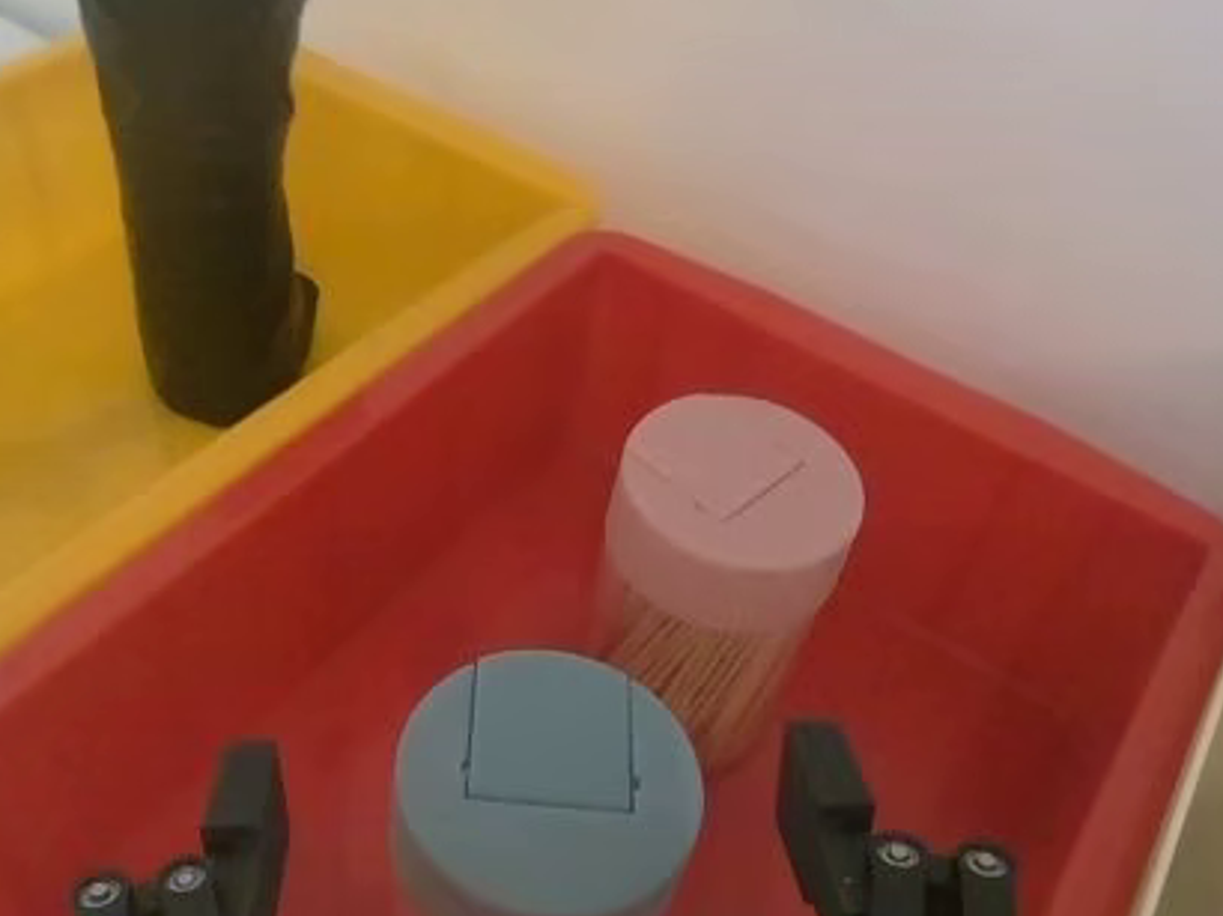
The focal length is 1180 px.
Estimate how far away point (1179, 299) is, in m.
0.272
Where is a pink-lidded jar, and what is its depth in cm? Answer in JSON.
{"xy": [735, 514], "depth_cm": 22.4}
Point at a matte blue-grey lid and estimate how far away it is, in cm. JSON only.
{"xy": [550, 798], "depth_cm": 17.7}
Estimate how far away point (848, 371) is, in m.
0.276
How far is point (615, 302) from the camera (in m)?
0.307
